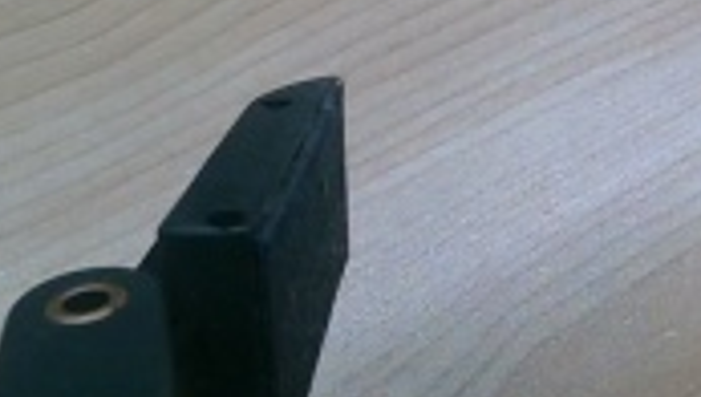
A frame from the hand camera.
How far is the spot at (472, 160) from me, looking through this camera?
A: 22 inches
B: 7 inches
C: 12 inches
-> B
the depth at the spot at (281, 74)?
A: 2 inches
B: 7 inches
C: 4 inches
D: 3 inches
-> B
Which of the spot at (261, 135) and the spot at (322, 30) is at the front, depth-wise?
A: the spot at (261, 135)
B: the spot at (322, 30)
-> A
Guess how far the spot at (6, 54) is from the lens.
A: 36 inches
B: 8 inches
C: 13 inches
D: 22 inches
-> B
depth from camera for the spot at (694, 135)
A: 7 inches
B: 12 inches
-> A
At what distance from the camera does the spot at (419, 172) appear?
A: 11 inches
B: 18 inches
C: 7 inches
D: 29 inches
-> C
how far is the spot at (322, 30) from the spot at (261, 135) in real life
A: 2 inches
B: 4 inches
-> B
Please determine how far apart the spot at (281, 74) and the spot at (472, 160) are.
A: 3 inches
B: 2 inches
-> B
